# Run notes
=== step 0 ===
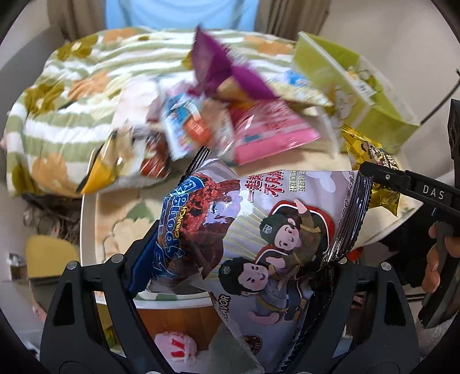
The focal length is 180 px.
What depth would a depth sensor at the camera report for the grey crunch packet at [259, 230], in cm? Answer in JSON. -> {"answer_cm": 7.0}
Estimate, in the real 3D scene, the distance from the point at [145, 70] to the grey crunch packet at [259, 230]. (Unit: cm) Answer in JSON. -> {"answer_cm": 83.5}
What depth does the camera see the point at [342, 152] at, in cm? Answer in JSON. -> {"answer_cm": 29.3}
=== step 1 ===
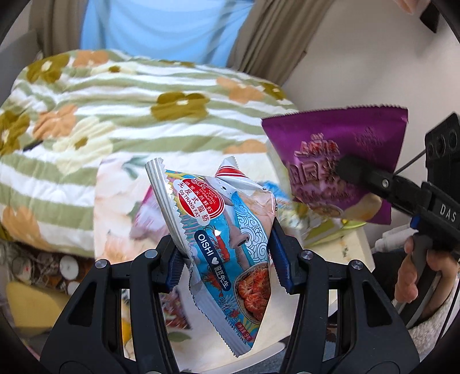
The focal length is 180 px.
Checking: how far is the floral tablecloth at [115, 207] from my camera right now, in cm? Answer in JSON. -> {"answer_cm": 26.4}
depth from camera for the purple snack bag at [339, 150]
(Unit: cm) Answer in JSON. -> {"answer_cm": 11.3}
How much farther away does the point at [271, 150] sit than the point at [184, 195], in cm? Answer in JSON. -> {"answer_cm": 38.6}
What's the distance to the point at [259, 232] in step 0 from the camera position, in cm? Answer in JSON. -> {"answer_cm": 7.0}
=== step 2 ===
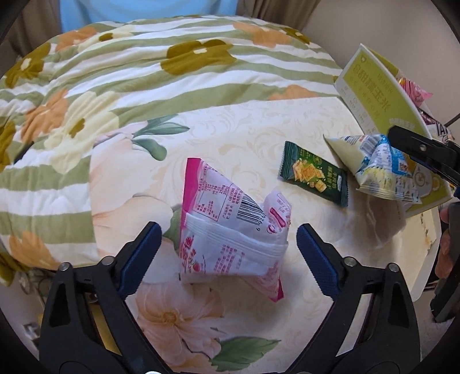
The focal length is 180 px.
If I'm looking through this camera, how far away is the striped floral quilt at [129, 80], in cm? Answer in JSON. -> {"answer_cm": 42.2}
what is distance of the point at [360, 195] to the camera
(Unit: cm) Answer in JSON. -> {"answer_cm": 19.6}
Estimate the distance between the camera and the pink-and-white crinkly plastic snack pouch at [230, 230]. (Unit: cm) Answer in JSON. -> {"answer_cm": 9.9}
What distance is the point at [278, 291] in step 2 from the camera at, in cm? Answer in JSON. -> {"answer_cm": 10.1}
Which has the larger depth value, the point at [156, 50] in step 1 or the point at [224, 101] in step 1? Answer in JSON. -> {"answer": "point at [156, 50] in step 1"}
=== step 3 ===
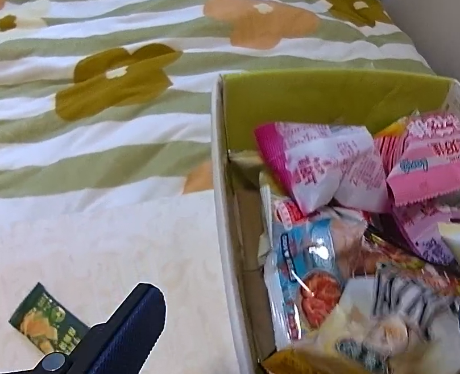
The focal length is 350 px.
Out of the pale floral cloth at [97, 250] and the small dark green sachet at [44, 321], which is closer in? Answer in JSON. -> {"answer": "small dark green sachet"}
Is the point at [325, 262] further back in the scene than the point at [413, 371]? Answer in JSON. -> {"answer": true}
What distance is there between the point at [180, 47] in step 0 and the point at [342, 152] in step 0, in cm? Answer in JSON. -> {"answer_cm": 89.3}
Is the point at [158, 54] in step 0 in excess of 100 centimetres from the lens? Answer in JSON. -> {"answer": false}
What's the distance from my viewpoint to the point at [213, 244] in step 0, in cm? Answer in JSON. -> {"answer_cm": 6.9}
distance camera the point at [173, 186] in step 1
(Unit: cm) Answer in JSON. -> {"answer_cm": 8.6}
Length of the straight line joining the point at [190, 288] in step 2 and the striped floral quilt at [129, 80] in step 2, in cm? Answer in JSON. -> {"answer_cm": 55.8}
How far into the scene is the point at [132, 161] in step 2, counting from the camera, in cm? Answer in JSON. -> {"answer_cm": 15.7}
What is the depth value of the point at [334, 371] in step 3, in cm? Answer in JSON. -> {"answer_cm": 15.6}
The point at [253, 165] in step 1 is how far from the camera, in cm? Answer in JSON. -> {"answer_cm": 44.6}
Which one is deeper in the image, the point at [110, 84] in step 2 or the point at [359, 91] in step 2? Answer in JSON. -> {"answer": "point at [110, 84] in step 2"}
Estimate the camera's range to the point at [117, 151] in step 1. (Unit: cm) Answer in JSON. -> {"answer_cm": 51.9}
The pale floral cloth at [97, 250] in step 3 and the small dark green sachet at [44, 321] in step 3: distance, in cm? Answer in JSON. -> {"answer_cm": 9.0}
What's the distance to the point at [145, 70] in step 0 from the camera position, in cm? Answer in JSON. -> {"answer_cm": 62.1}
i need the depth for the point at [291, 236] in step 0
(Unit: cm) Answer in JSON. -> {"answer_cm": 6.8}
